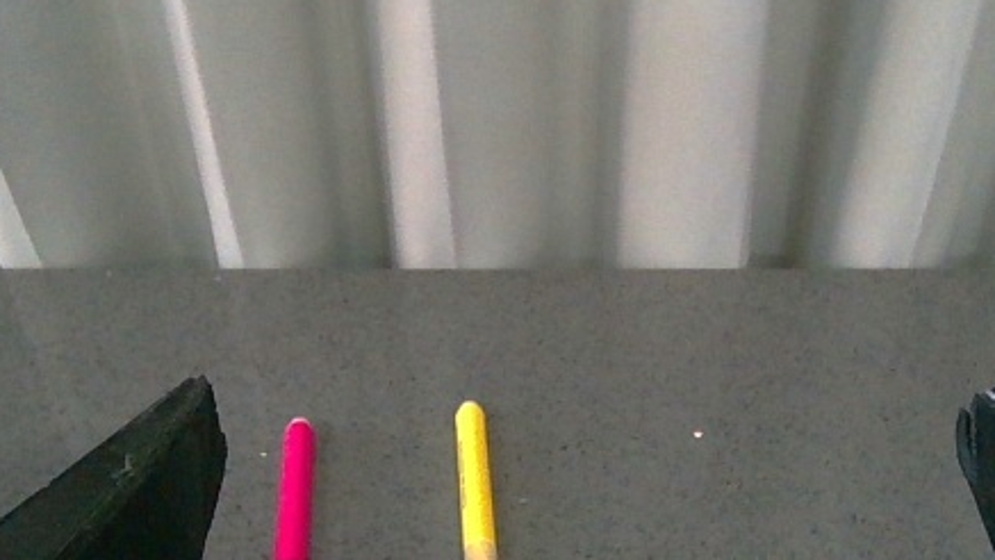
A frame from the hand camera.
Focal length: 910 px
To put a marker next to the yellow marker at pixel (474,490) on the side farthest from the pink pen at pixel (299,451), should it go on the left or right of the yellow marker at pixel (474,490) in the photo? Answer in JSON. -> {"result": "right"}
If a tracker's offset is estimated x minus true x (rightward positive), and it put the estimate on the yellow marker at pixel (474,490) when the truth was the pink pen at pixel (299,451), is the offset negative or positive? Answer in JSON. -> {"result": "positive"}
